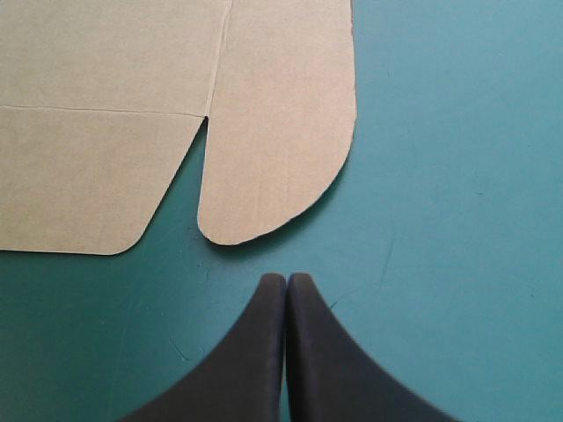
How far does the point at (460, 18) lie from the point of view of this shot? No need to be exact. 32cm
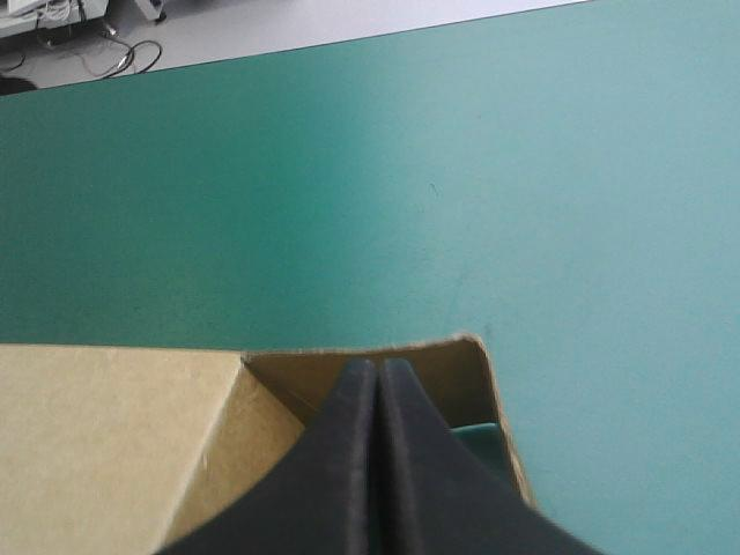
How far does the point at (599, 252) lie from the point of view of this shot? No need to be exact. 44cm
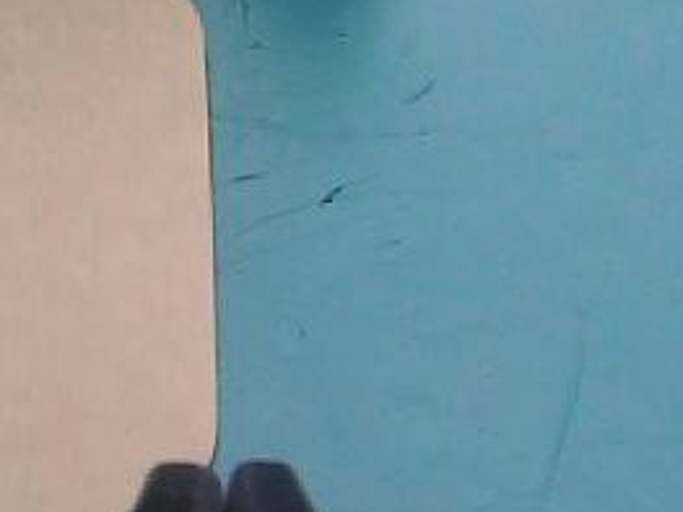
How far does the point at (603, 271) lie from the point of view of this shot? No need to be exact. 26cm
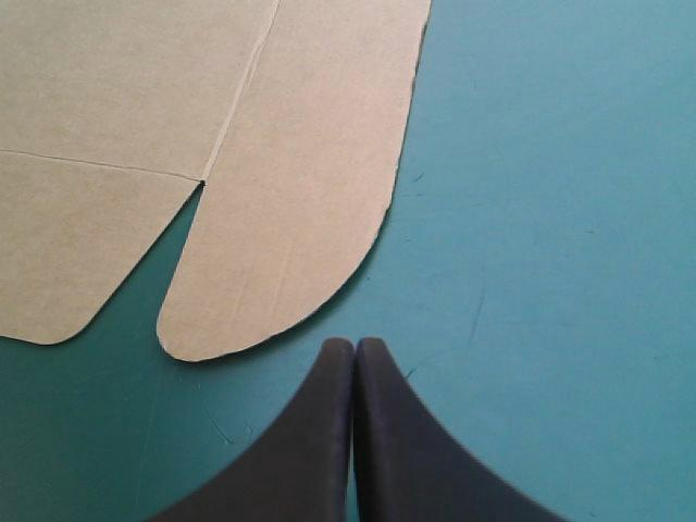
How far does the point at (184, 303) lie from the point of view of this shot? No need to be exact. 25cm
